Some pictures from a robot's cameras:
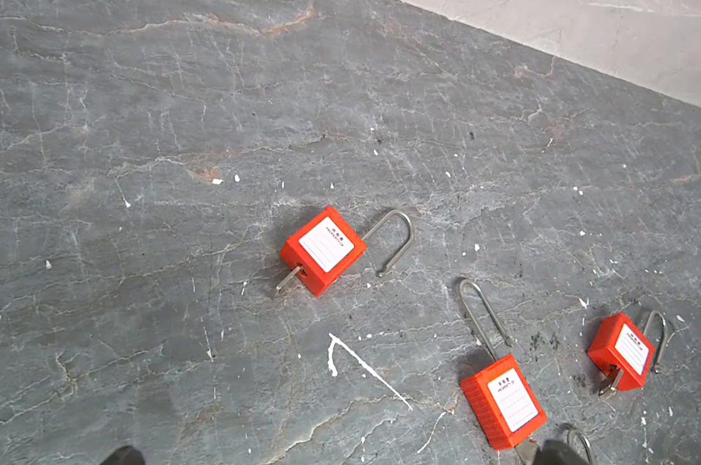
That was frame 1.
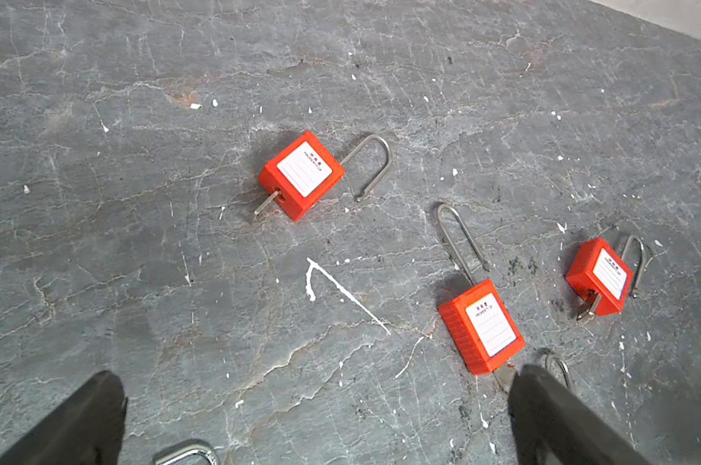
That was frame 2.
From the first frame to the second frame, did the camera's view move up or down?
down

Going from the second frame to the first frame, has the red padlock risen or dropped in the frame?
dropped

